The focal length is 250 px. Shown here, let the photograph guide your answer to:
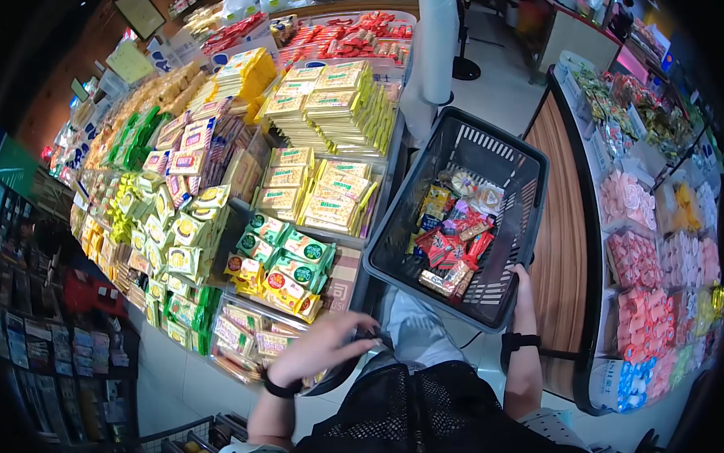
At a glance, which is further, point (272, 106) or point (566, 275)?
point (566, 275)

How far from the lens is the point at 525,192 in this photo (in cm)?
54.9

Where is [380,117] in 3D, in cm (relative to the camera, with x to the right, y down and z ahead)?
(4.7, -27.9, 59.6)

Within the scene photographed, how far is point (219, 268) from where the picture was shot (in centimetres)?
53.3

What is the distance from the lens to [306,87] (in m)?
0.55

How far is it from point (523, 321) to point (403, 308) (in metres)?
0.29

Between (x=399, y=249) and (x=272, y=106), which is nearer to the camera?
(x=272, y=106)

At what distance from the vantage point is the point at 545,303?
0.83m

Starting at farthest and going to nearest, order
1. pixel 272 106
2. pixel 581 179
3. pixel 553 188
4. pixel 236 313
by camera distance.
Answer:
pixel 553 188, pixel 581 179, pixel 272 106, pixel 236 313

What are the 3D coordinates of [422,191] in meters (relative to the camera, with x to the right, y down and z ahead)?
(0.190, -0.110, 0.756)

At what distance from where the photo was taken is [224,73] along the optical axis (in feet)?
1.64

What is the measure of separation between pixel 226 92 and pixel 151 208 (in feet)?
1.19

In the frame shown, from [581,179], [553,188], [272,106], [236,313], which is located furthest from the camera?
[553,188]

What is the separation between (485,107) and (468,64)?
0.55 meters

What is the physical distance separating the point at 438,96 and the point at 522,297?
1.554 ft

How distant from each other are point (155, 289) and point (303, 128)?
0.60 metres

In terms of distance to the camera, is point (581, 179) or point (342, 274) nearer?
point (342, 274)

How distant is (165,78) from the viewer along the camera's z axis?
21.64 inches

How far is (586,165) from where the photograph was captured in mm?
653

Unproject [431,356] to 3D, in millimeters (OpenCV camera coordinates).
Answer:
(155, 286, 480)

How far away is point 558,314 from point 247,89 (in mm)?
1279

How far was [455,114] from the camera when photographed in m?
0.56

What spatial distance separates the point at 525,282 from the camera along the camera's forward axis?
40.9 centimetres
